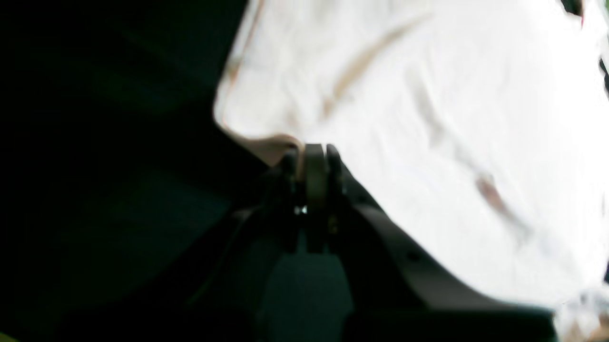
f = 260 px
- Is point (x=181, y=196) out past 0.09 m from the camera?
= Yep.
